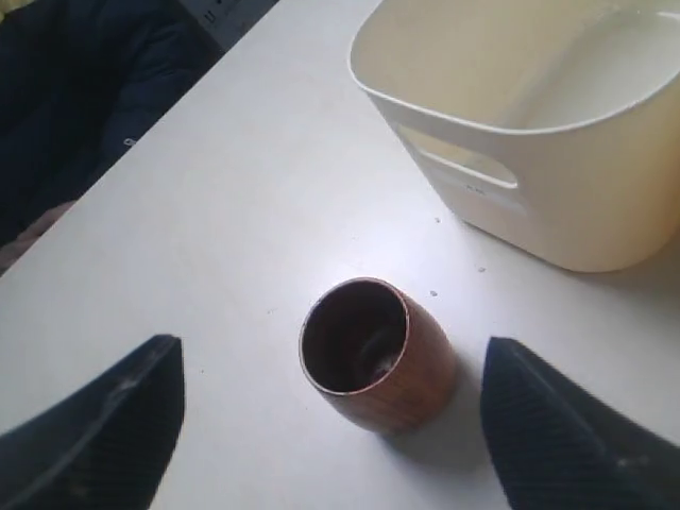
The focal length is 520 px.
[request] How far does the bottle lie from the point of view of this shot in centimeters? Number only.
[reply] Can't see any bottle
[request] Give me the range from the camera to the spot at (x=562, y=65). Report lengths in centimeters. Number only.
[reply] 41.4
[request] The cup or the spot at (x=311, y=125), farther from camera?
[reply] spot at (x=311, y=125)
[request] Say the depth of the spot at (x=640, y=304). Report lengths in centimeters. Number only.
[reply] 29.1
